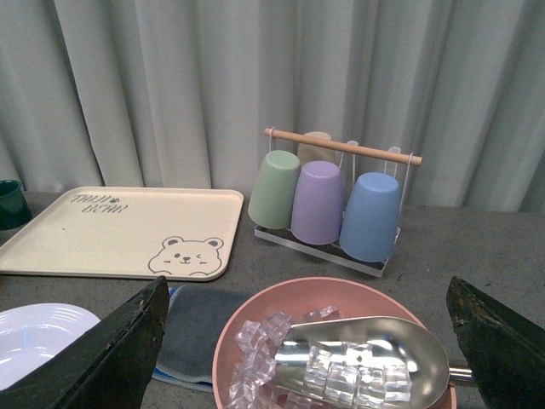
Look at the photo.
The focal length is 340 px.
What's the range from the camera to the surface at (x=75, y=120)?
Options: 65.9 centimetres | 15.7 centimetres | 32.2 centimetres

65.9 centimetres

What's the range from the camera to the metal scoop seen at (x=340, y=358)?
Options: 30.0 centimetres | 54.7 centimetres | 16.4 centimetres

30.0 centimetres

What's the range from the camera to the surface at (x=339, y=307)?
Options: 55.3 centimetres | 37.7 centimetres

37.7 centimetres

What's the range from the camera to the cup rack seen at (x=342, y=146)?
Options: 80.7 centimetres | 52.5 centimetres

52.5 centimetres

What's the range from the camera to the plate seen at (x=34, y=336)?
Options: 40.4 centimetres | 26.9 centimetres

40.4 centimetres

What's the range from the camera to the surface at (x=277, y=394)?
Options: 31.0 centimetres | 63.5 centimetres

31.0 centimetres

